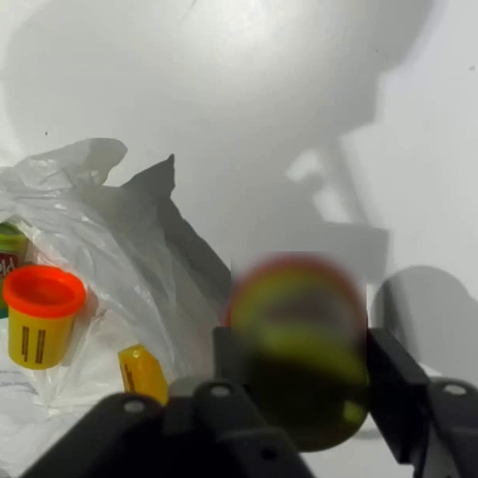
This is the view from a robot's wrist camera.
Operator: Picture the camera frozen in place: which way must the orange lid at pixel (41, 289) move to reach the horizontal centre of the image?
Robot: Right.
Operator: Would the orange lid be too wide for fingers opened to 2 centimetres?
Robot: Yes.
